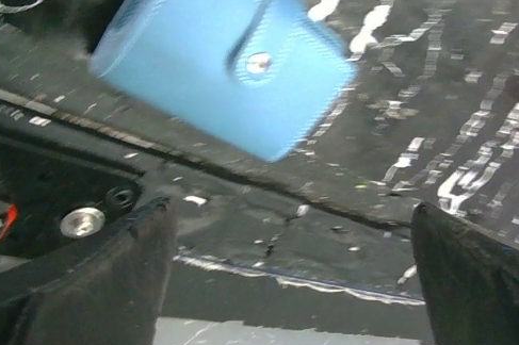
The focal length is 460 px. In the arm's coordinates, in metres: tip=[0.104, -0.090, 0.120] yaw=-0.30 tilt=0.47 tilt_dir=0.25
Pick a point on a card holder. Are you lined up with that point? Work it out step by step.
Card holder: at (214, 48)
Going straight down, the gripper lands at: (220, 94)
Offset right in the picture ≈ -0.001 m
Offset up in the picture ≈ 0.023 m
Picture right, in the arm's axes = (cos(yaw), sin(yaw)) = (cos(-0.30), sin(-0.30)) = (0.955, -0.296)
Picture up, in the arm's axes = (-sin(yaw), cos(yaw)) = (0.296, 0.955)
Move = offset right · picture right + offset up · picture up = -0.001 · (0.955, -0.296) + 0.023 · (0.296, 0.955) = (0.006, 0.022) m
Goal = tip + move = (0.104, -0.090) + (0.006, 0.022) = (0.110, -0.068) m
Distance to move = √(0.006² + 0.022²) = 0.023 m
Lined up (within 0.02 m)? 0.023 ≥ 0.02, so no
